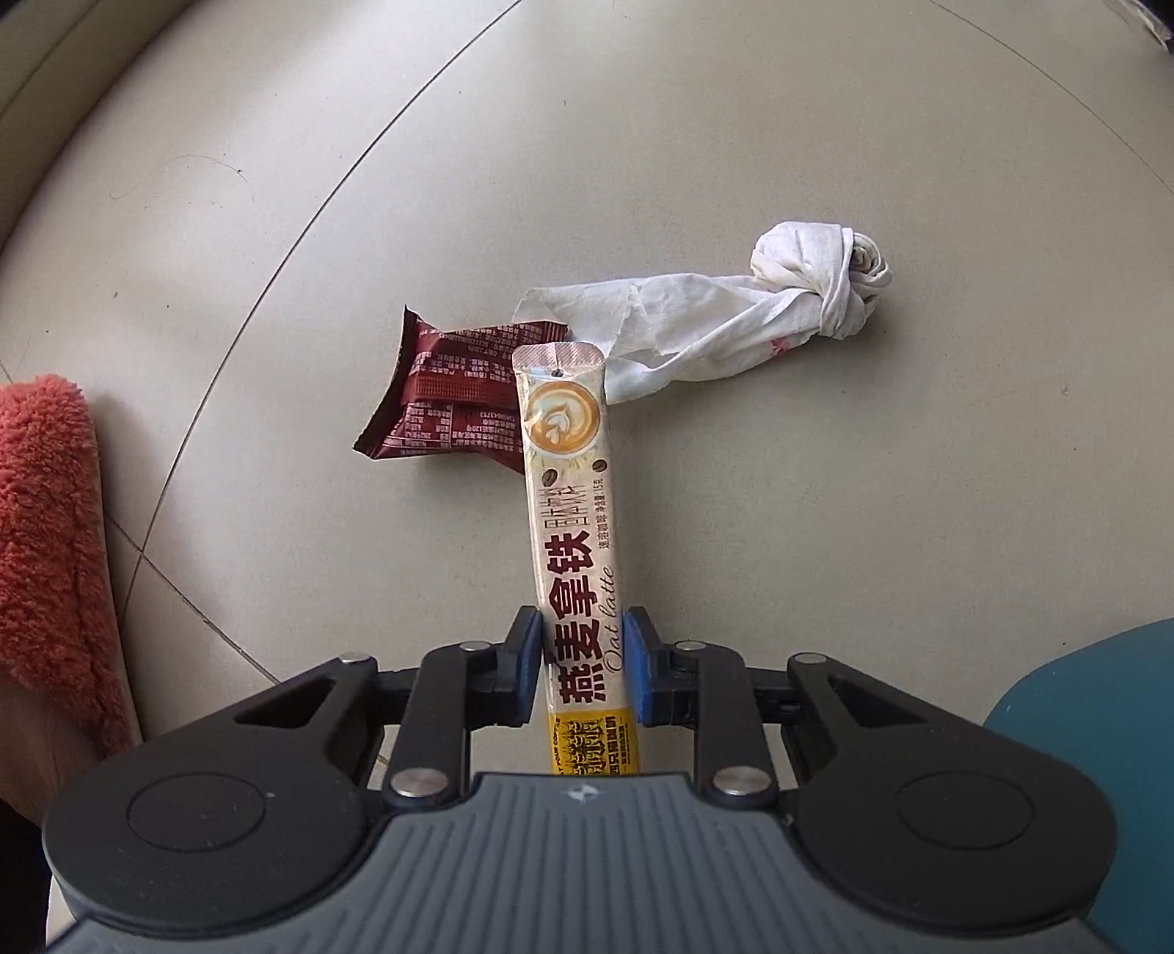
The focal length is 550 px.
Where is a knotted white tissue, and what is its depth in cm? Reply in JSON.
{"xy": [733, 316], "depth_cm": 17.7}
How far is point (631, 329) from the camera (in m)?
0.179
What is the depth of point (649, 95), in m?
0.215
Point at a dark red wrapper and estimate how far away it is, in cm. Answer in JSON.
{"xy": [440, 397], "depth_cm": 17.4}
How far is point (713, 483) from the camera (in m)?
0.185
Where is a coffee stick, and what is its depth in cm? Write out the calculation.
Location: (570, 514)
Opposite edges: (533, 563), (616, 556)
Size in the image = √((616 - 533)² + (563 - 556)²) = 83 px
True size ≈ 2.1 cm
Depth = focal length · true size / size in the image = 550 · 2.1 / 83 = 13.9 cm
